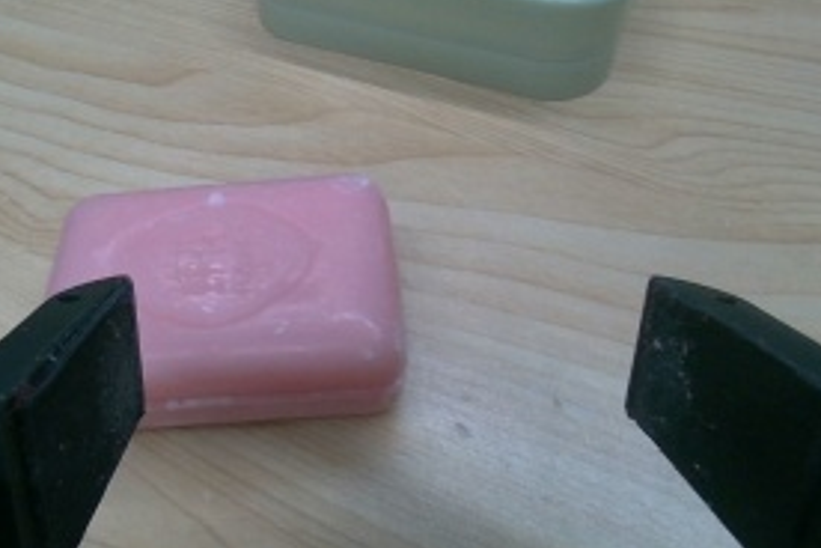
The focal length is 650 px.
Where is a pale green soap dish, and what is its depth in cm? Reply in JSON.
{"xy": [483, 7], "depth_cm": 18.5}
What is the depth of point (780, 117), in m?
0.190
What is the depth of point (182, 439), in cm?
14.7
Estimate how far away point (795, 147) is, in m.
0.184
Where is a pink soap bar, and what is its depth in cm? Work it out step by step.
Position in the image: (257, 260)
Opposite edges: (215, 186), (235, 420)
Size in the image = √((235 - 215)² + (420 - 186)²) = 235 px
Physical size ≈ 5.3 cm
Depth = focal length × physical size / size in the image = 650 × 5.3 / 235 = 14.7 cm
